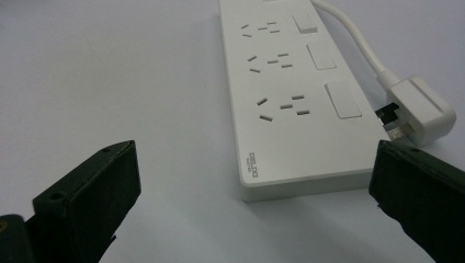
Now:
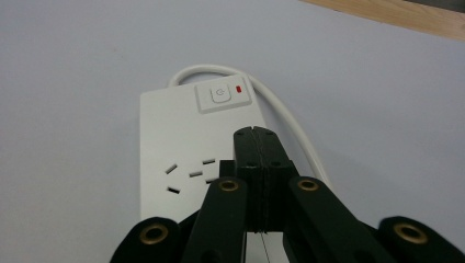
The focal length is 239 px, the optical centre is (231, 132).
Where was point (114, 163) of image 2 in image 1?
[196, 40]
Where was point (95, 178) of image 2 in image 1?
[183, 47]
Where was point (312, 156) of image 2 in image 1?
[348, 23]
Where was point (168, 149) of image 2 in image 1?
[241, 18]
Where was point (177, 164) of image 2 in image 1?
[248, 24]
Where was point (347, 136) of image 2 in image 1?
[377, 28]
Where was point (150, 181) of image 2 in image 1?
[230, 32]
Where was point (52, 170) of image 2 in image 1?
[152, 43]
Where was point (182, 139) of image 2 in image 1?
[251, 13]
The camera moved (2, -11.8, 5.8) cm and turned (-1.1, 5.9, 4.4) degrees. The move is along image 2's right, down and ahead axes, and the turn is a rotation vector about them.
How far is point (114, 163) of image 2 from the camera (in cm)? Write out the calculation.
In image 1: (196, 40)
Lens distortion: small
Corrected for the turn = (196, 40) rotated by (1.1, -5.9, -4.4) degrees = (163, 37)
Parallax in y = 37 - 163 = -126 px
Pixels from centre = 37 - 132 = -95 px
Depth = (focal length · move down - pixels from centre · move ahead) / parallax = (239 · (-11.8) - (-95) · 5.8) / (-126) = (-2820.2 - (-551)) / (-126) = -2269.2 / (-126) = 18.0 cm
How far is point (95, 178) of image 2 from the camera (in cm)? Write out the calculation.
In image 1: (183, 47)
Lens distortion: small
Corrected for the turn = (183, 47) rotated by (1.1, -5.9, -4.4) degrees = (149, 44)
Parallax in y = 44 - 178 = -134 px
Pixels from centre = 44 - 132 = -88 px
Depth = (focal length · move down - pixels from centre · move ahead) / parallax = (239 · (-11.8) - (-88) · 5.8) / (-134) = (-2820.2 - (-510.4)) / (-134) = -2309.8 / (-134) = 17.2 cm
